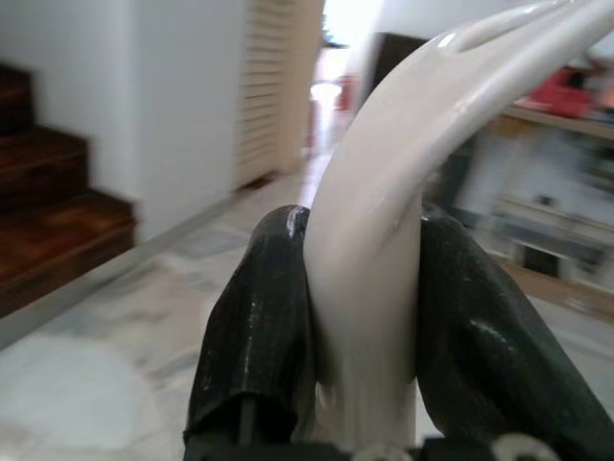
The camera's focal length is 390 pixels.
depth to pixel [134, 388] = 36.7 in
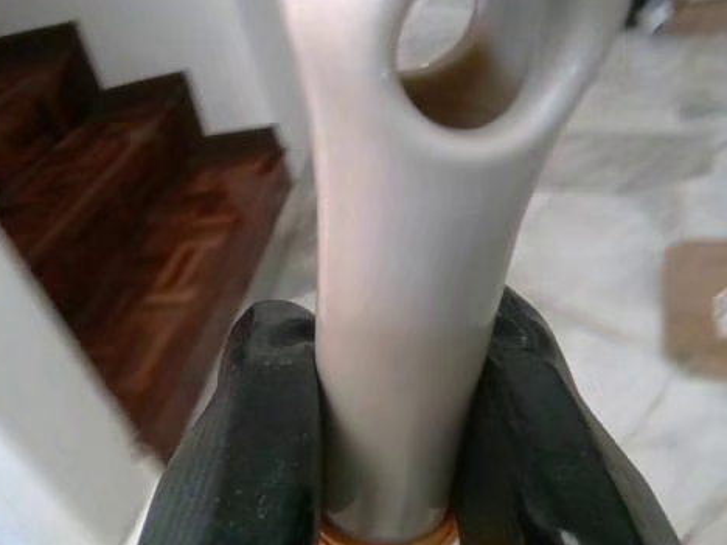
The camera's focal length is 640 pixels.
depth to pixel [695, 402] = 38.1 in
